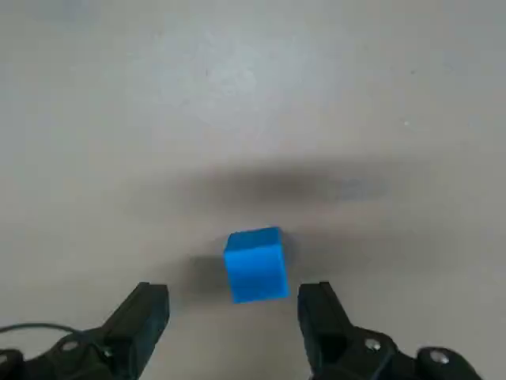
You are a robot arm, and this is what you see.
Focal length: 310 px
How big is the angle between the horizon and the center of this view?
Approximately 79°.
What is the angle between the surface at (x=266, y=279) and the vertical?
Approximately 86°.
